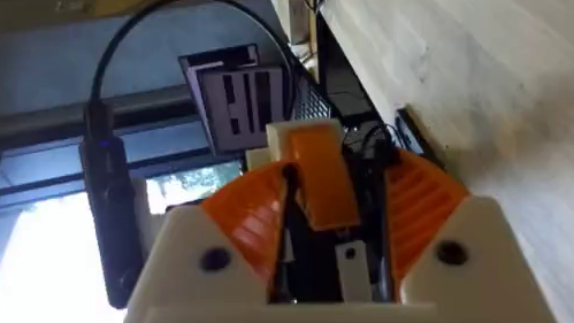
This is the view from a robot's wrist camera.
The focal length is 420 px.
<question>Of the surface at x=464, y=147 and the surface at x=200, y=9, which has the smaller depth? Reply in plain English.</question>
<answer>In the comparison between the surface at x=464, y=147 and the surface at x=200, y=9, the closer to the camera is the surface at x=464, y=147.</answer>
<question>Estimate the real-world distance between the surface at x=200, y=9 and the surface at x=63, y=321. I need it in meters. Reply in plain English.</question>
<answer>The 3D distance between the surface at x=200, y=9 and the surface at x=63, y=321 comes to 2.25 metres.</answer>
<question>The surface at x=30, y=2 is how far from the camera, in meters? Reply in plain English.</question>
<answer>From the lens, the surface at x=30, y=2 is about 2.96 metres away.</answer>
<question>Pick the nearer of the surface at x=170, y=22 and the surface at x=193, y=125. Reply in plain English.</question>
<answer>Of the surface at x=170, y=22 and the surface at x=193, y=125, the one in front from the camera's view is the surface at x=170, y=22.</answer>
